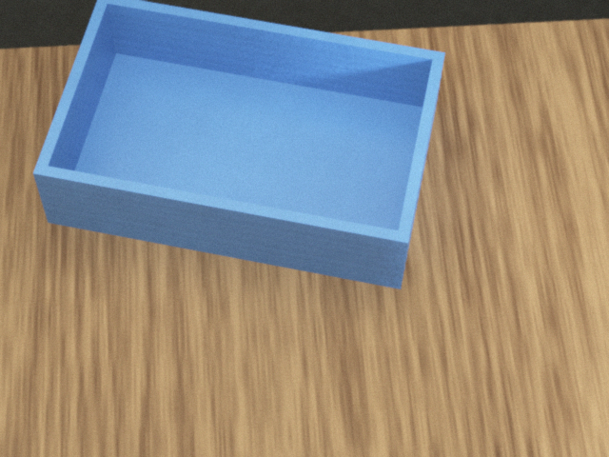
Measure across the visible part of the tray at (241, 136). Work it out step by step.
Actual size ≈ 12.1 cm
Edges: (60, 102), (423, 171)
Size in the image = sqrt((423 - 60)^2 + (171 - 102)^2) = 369 px
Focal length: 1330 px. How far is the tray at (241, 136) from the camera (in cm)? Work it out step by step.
Distance from the camera = focal length * actual size / size in the image = 1330 * 12.1 / 369 = 43.6 cm
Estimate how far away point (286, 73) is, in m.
0.470
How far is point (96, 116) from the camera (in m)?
0.467
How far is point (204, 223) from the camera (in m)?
0.426
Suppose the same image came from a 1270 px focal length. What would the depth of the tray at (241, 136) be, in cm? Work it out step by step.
Distance from the camera = focal length * actual size / size in the image = 1270 * 12.1 / 369 = 41.6 cm
